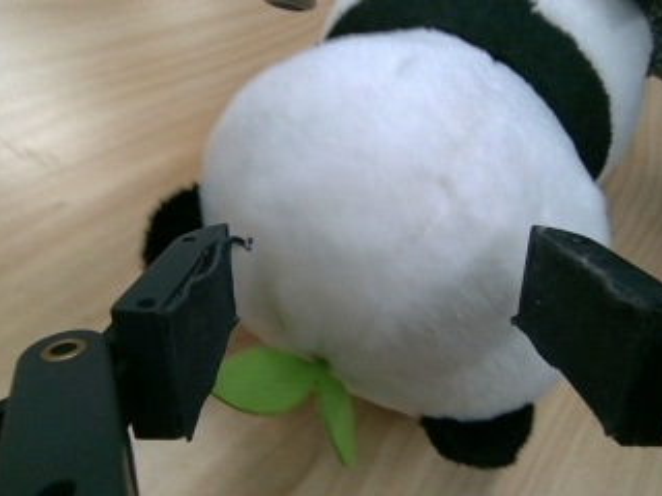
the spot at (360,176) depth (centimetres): 12.3
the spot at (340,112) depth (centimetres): 12.8
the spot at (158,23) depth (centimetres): 30.3
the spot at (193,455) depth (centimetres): 15.1
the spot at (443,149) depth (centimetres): 12.2
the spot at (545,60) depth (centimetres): 15.1
